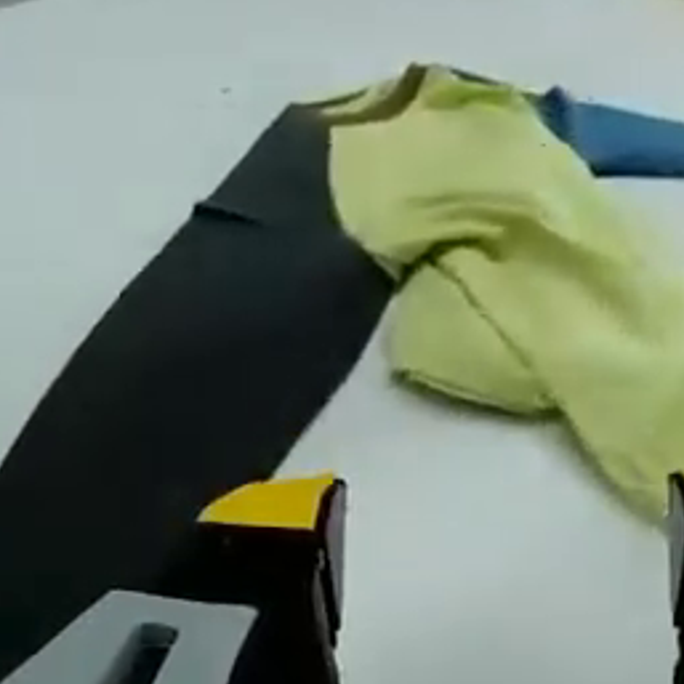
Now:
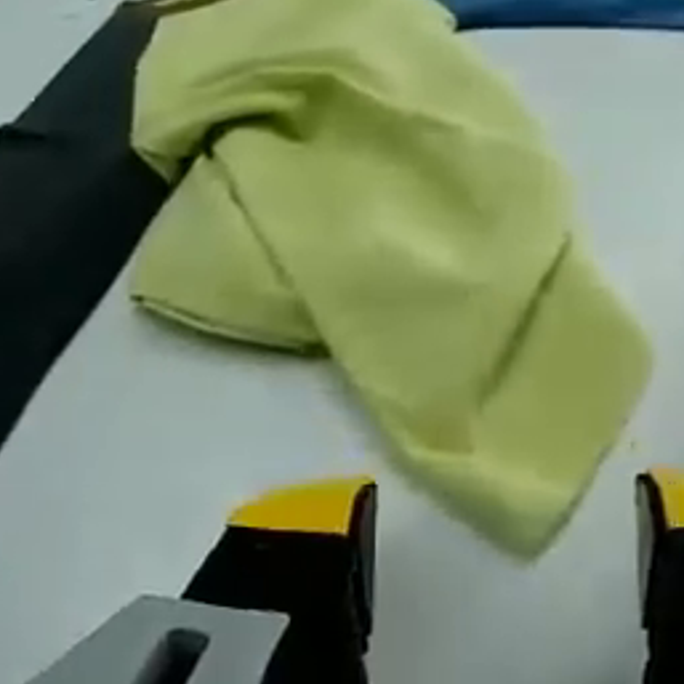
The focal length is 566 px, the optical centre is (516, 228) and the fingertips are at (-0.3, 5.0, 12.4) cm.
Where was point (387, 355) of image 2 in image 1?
[600, 419]
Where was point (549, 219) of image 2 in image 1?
out of view
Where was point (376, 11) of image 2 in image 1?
[533, 156]
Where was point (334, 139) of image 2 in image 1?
[524, 260]
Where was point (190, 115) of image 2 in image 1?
[418, 233]
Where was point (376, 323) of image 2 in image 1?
[592, 398]
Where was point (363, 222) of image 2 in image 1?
[574, 329]
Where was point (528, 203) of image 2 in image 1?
[676, 320]
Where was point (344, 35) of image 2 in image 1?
[518, 177]
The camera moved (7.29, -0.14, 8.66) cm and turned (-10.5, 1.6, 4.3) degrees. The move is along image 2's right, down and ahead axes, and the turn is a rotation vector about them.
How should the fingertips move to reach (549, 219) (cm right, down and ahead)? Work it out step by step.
Match in image 1: out of view, so can't triangulate
Estimated depth ≈ 21.4 cm
Right of the camera = (x − centre x) × depth ÷ focal length = (549 − 516) × 21.4 ÷ 566 = 1.2 cm
Down from the camera = (y − centre y) × depth ÷ focal length = (219 − 228) × 21.4 ÷ 566 = -0.3 cm
From the fingertips = (right, down, depth) − fingertips = (1.2, -0.3, 21.4) − (-0.3, 5.0, 12.4) = (1.5, -5.3, 9.0) cm
Between the fingers? no
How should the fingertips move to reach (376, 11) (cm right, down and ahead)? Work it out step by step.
Match in image 1: (533, 156)
Lens distortion: too large to triangulate
Estimated depth ≈ 28.2 cm
Right of the camera ≈ -7.5 cm
Down from the camera ≈ -11.6 cm
From the fingertips = (right, down, depth) − fingertips = (-7.5, -11.6, 28.2) − (-0.3, 5.0, 12.4) = (-7.2, -16.6, 15.8) cm
Between the fingers? no
